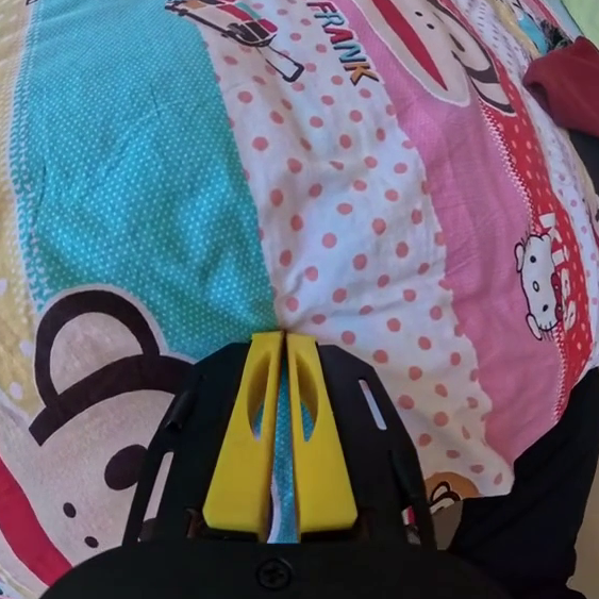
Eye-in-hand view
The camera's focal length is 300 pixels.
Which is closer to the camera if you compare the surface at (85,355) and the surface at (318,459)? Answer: The surface at (318,459)
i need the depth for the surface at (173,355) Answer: Approx. 134 millimetres
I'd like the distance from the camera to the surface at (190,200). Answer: Approx. 144 millimetres
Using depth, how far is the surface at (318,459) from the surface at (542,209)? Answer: Approx. 321 millimetres
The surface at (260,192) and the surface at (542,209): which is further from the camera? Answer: The surface at (542,209)
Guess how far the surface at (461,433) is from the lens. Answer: Approx. 167 millimetres
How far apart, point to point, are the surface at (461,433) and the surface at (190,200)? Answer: Approx. 212 millimetres
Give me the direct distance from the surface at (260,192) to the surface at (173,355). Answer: Approx. 96 millimetres
